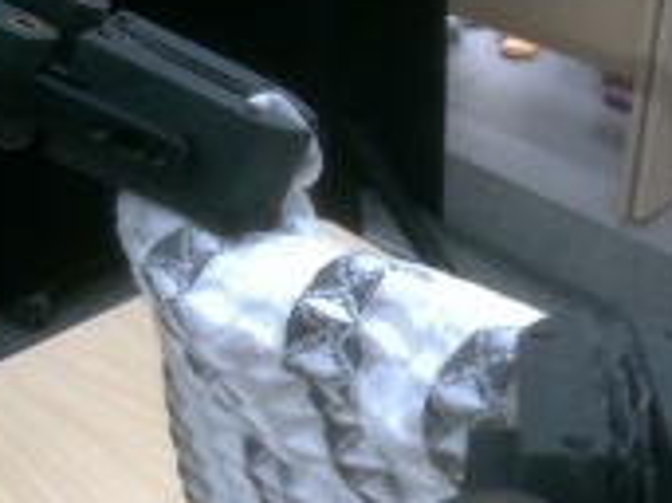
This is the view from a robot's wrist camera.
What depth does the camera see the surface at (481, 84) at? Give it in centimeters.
Looks like 250 cm.
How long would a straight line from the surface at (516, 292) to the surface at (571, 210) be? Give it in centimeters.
It comes to 34 cm.
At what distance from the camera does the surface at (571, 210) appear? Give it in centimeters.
191 cm from the camera.
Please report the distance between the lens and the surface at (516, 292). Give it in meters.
I'd estimate 1.68 m.
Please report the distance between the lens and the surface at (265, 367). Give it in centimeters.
Maybe 14 cm.
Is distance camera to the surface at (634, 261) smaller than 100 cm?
No.
